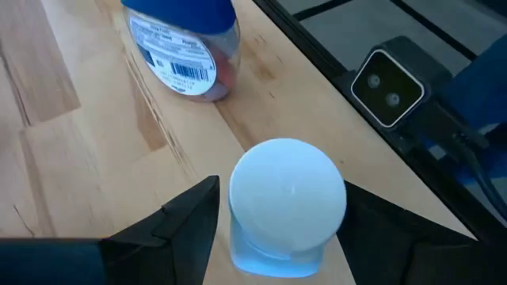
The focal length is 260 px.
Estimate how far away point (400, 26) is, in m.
1.56
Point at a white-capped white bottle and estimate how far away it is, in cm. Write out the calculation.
Position in the image: (287, 197)
Endpoints: (230, 208), (345, 208)
Size in pixels = 345 - 230 = 115 px
Physical size ≈ 3.6 cm
Depth = focal length · physical size / size in pixels = 260 · 3.6 / 115 = 8.1 cm
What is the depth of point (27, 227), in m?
0.16
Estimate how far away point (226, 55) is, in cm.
16.2
